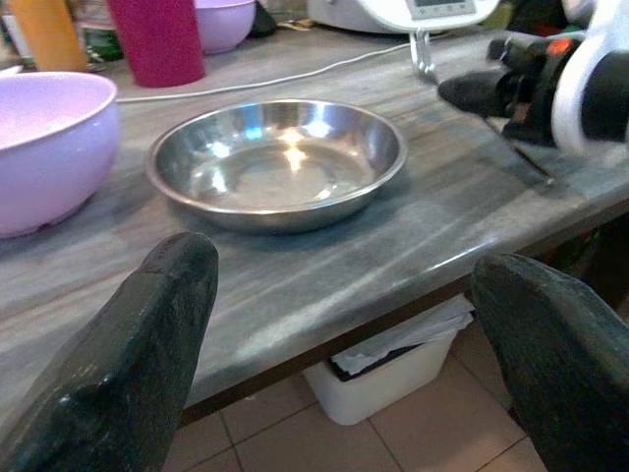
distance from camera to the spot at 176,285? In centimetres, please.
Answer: Somewhere near 7.3 centimetres.
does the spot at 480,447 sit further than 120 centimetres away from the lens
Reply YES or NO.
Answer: NO
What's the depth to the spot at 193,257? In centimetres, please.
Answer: It's about 8.5 centimetres away.
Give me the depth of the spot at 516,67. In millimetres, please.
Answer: Approximately 246 millimetres.
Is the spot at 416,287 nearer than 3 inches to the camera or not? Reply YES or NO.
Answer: NO
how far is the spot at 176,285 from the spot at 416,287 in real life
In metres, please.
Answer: Looks like 0.152 metres.
